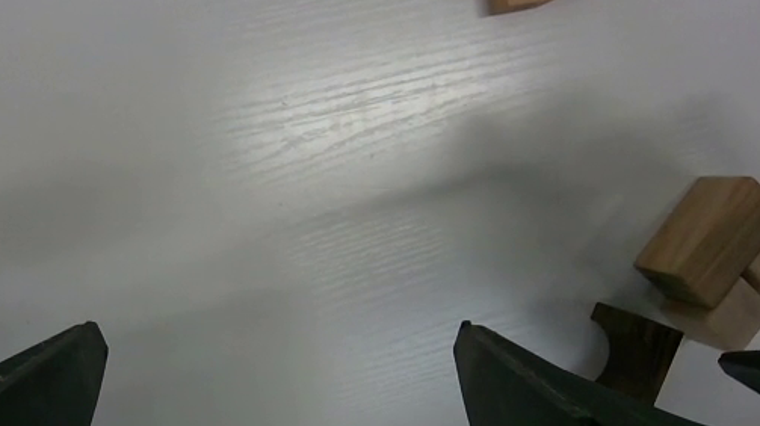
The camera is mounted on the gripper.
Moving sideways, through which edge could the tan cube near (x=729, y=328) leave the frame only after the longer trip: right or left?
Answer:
left
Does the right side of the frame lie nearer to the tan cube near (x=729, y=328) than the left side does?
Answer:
yes
